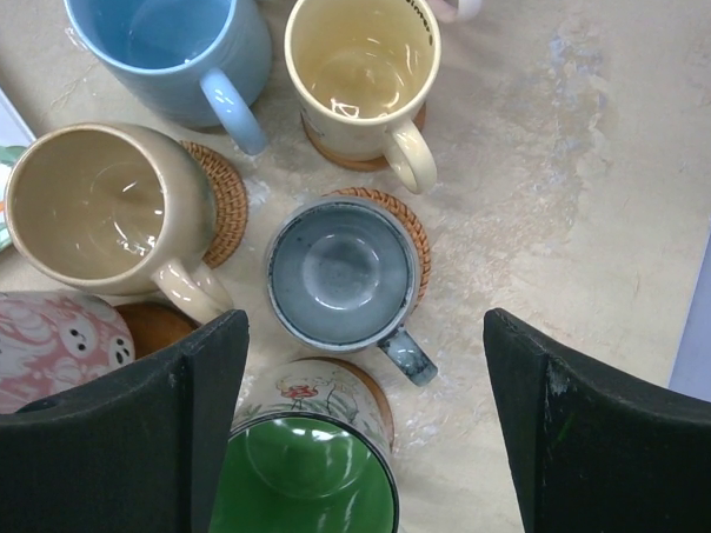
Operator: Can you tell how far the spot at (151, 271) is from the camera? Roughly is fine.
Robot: 10 inches, roughly.
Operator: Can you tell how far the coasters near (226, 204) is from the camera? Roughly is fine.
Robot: Roughly 13 inches.
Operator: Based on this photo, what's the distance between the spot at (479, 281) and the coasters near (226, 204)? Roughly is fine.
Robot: My estimate is 8 inches.
